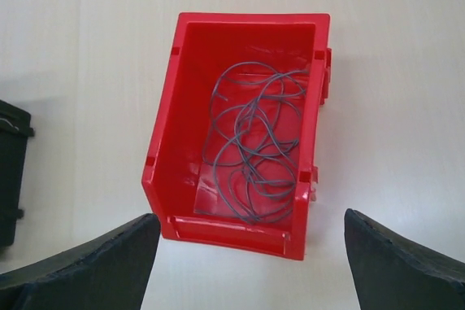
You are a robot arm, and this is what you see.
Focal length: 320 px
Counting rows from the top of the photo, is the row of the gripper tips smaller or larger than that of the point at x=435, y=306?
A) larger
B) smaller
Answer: B
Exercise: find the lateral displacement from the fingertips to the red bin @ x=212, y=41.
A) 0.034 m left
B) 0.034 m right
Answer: A
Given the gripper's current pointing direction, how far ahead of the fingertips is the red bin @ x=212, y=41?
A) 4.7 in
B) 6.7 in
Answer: B
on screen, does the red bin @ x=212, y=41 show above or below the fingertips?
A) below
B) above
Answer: B
